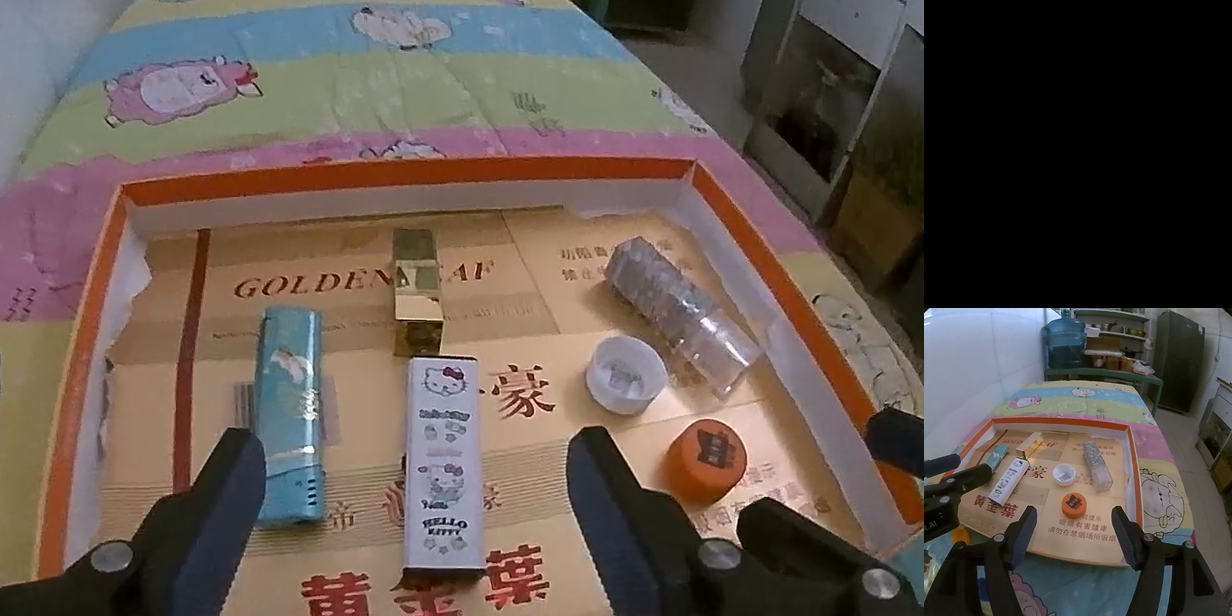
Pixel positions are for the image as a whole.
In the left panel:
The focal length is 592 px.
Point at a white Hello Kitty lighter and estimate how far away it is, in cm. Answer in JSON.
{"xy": [444, 466], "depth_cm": 18.0}
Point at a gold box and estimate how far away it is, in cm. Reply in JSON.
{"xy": [420, 292], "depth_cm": 22.2}
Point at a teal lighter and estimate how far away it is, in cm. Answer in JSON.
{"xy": [290, 417], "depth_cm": 18.5}
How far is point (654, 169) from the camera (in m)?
0.293
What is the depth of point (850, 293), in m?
0.279
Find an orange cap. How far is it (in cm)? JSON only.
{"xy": [707, 459], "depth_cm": 18.6}
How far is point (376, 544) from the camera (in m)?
0.172
